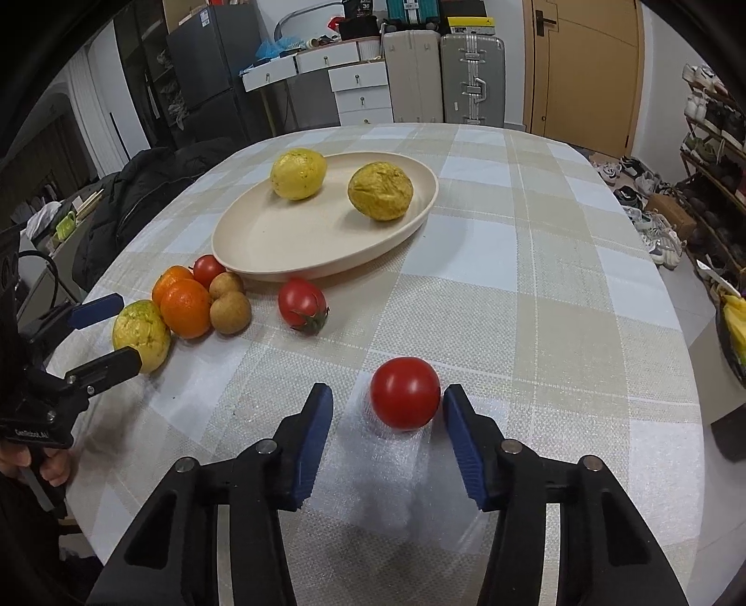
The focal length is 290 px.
Query: If the gripper drifted off the cherry tomato near column 208, row 268 and ended up over the red tomato near column 405, row 388, which way did it drift, right or left?
Result: right
Query: Suppose someone insists the red tomato near column 405, row 388 is not farther from the camera than the cherry tomato near column 208, row 268. Are they right or wrong?
Result: right
Query: A laser rangefinder at the camera fires one pulse that strikes both the red tomato near column 405, row 388 and the cherry tomato near column 208, row 268. Does the reflection off the red tomato near column 405, row 388 come back earlier?
Result: yes
Query: Camera's view: is rightward or leftward the way to push the red tomato near column 405, row 388 so it ends up touching the cherry tomato near column 208, row 268?
Result: leftward
